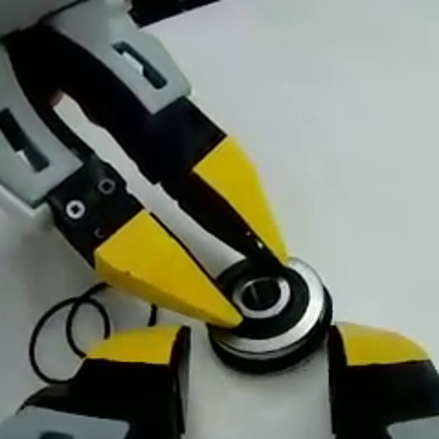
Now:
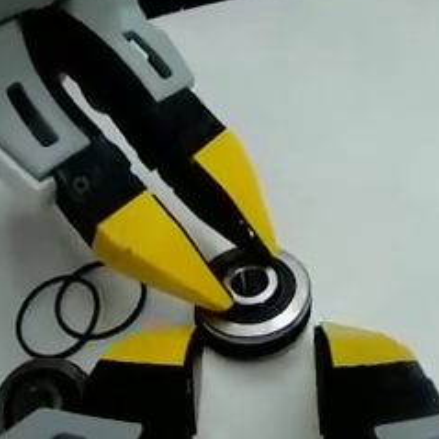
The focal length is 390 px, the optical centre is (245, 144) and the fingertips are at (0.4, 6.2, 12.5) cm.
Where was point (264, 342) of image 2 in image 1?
[278, 356]
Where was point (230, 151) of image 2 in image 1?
[231, 159]
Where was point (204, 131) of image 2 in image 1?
[203, 141]
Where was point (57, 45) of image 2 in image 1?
[46, 64]
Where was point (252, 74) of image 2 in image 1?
[253, 74]
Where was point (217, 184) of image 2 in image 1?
[219, 195]
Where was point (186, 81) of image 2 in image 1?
[182, 90]
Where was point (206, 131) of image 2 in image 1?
[205, 140]
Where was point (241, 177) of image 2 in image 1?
[244, 185]
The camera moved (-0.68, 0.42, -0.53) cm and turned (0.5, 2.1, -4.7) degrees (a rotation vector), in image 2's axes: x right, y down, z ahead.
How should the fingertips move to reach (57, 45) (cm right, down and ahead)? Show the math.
Match in image 1: (46, 64)
Lens distortion: too large to triangulate
Depth ≈ 14.0 cm
Right of the camera ≈ -7.5 cm
Down from the camera ≈ -4.0 cm
Offset = (right, down, depth) − fingertips = (-7.5, -4.0, 14.0) − (0.4, 6.2, 12.5) = (-7.9, -10.2, 1.5) cm
If I closed now, would that point be between the fingertips? no
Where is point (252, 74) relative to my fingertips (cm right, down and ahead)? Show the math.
Match in image 1: (253, 74)
Lens distortion: small
Without the rotation = (253, 74) rotated by (-0.5, -2.1, 4.7) degrees = (244, 78)
Parallax in x = 244 − 252 = -8 px, too small to triangulate
Depth ≈ 34.5 cm
Right of the camera = (x − centre x) × depth / focal length = (252 − 245) × 34.5 / 390 = 0.6 cm
Down from the camera = (y − centre y) × depth / focal length = (74 − 144) × 34.5 / 390 = -6.2 cm
Offset = (right, down, depth) − fingertips = (0.6, -6.2, 34.5) − (0.4, 6.2, 12.5) = (0.2, -12.4, 22.0) cm
If I closed now, would that point be between the fingertips? no
